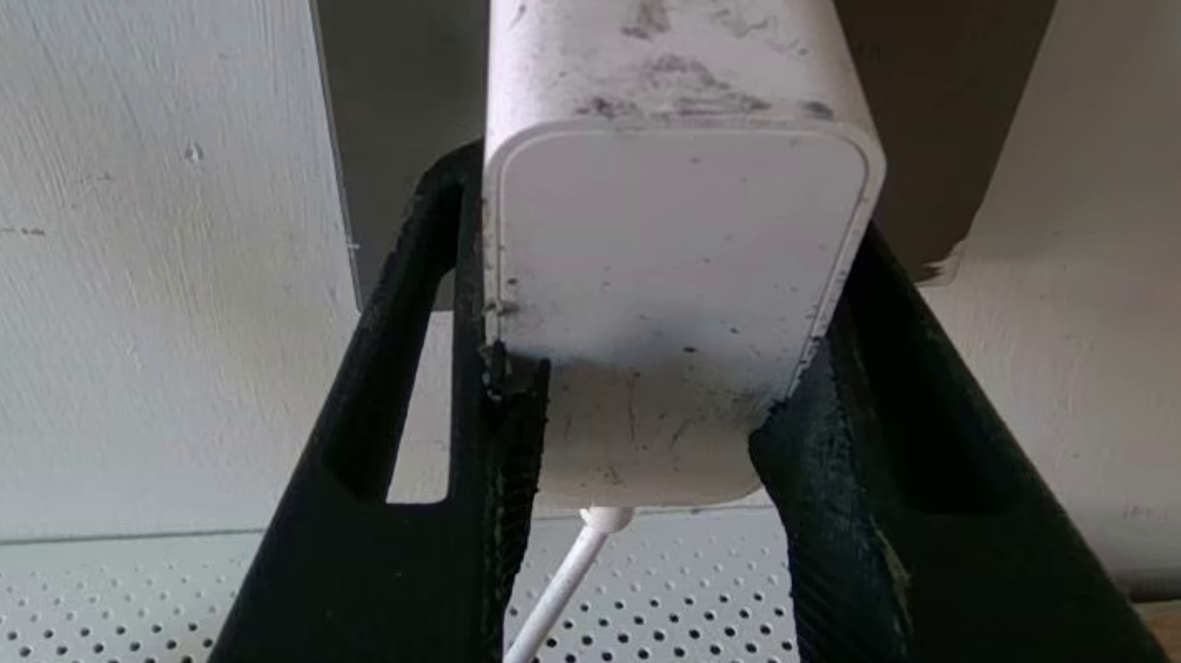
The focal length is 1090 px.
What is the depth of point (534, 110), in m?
0.081
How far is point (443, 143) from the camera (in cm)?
13.5
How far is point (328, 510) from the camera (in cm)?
7.8
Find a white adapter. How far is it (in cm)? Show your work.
Location: (677, 137)
Opposite edges: (486, 155), (880, 155)
Size in pixels = 880 - 486 = 394 px
Real size ≈ 3.0 cm
Depth = focal length * real size / size in pixels = 1090 * 3.0 / 394 = 8.3 cm
